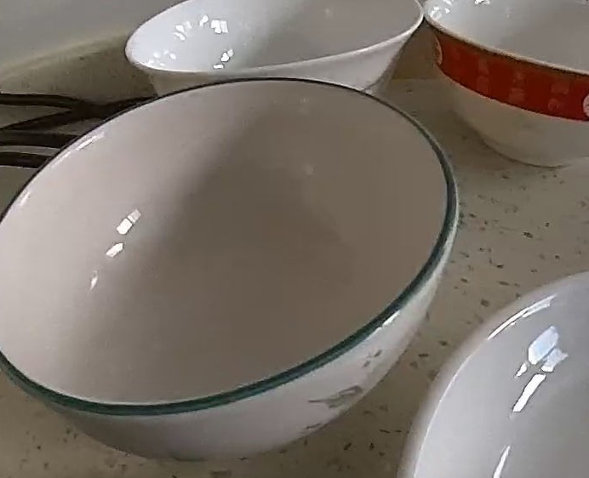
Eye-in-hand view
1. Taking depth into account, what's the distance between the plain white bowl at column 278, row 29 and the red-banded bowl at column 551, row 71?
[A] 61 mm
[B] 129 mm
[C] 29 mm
[B] 129 mm
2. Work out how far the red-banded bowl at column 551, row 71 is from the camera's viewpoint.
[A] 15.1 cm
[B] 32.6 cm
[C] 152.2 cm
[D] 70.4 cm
[A] 15.1 cm
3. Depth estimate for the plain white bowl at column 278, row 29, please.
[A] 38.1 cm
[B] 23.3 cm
[B] 23.3 cm
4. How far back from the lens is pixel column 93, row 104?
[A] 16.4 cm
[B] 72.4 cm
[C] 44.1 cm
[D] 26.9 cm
[D] 26.9 cm
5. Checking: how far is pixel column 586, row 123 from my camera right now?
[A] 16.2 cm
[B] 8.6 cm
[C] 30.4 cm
[A] 16.2 cm
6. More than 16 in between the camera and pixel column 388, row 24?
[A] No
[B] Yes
[A] No
